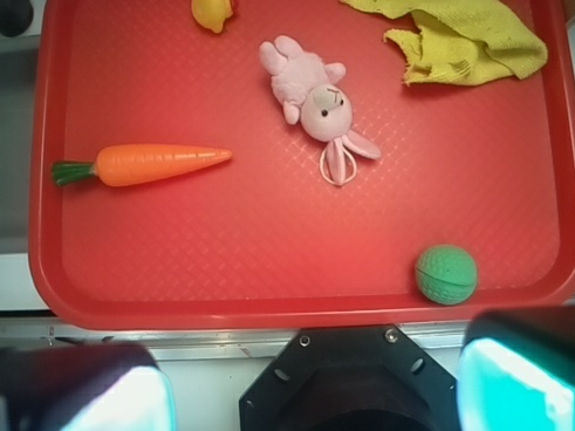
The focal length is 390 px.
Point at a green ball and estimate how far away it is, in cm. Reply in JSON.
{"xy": [445, 275], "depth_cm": 25.7}
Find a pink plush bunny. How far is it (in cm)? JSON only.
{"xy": [315, 107], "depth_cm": 26.2}
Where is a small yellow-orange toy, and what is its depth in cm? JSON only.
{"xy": [213, 7], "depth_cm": 27.7}
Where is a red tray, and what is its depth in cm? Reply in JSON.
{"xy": [315, 278], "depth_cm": 27.9}
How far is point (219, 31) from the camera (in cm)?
28.7
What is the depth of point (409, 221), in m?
0.282
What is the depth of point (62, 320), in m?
0.276
